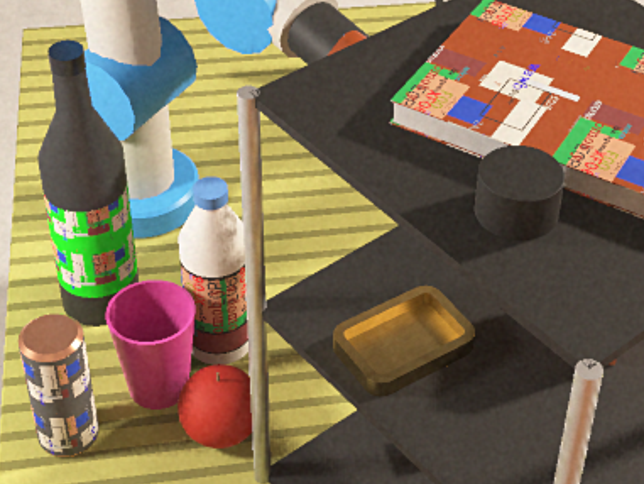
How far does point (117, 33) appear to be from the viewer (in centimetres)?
126.5

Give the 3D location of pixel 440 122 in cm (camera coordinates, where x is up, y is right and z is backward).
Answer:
(7.7, 7.6, -86.1)

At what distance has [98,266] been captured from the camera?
1273 millimetres

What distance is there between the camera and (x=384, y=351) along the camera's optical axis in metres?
1.012

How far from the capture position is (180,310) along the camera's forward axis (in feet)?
4.062

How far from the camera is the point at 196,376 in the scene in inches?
47.24

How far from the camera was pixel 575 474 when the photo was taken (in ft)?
2.569

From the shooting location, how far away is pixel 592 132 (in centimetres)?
84.6

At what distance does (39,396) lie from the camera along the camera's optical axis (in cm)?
115.9

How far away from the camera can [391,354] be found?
101.0cm
